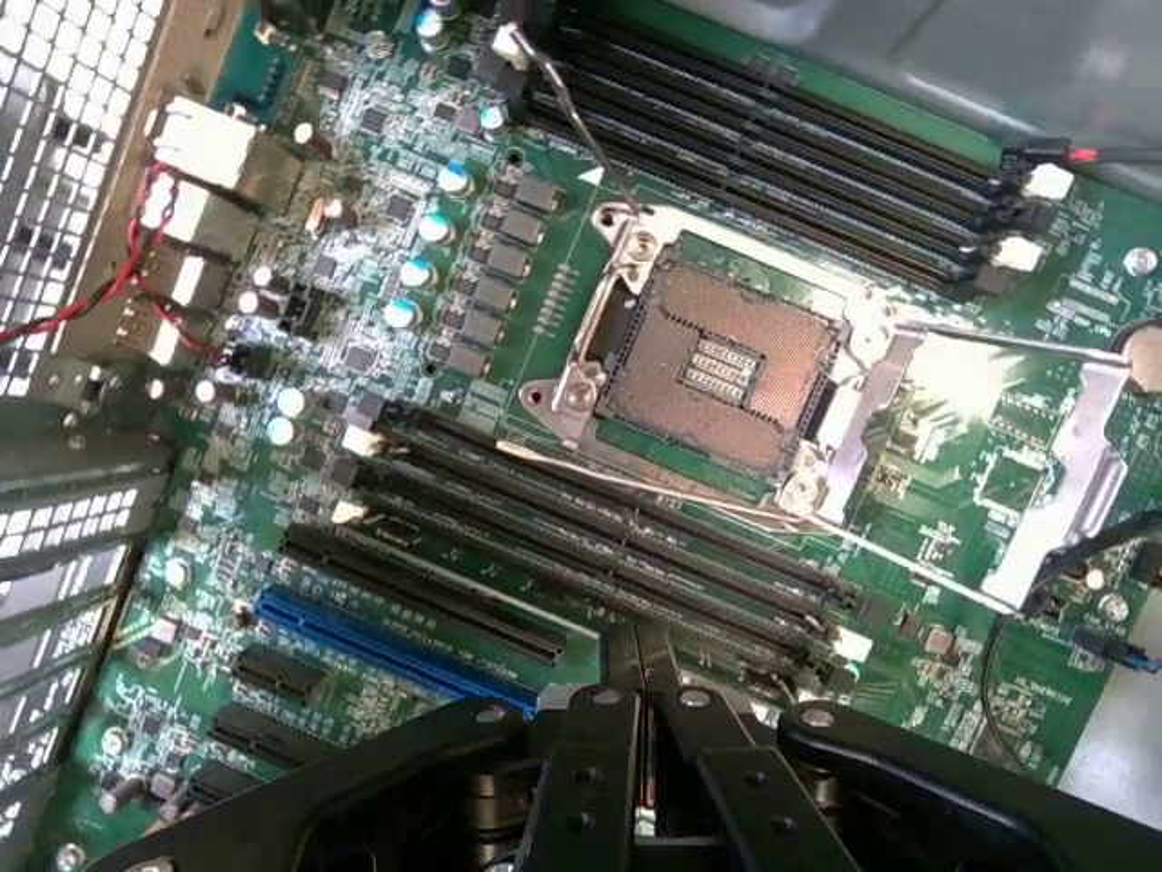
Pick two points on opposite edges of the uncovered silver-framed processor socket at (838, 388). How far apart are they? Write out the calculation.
Physical size: about 7.0 cm
Endpoints: (792, 513), (878, 285)
Size in pixels = sqrt((878 - 792)^2 + (513 - 285)^2) = 244 px
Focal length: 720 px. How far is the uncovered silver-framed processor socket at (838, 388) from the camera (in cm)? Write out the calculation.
Distance from the camera = focal length * physical size / size in pixels = 720 * 7.0 / 244 = 20.7 cm
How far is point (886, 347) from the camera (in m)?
0.201
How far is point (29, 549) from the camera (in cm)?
17.2
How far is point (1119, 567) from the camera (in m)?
0.205
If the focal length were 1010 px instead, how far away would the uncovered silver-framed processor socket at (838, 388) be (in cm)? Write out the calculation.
Distance from the camera = focal length * physical size / size in pixels = 1010 * 7.0 / 244 = 29.0 cm
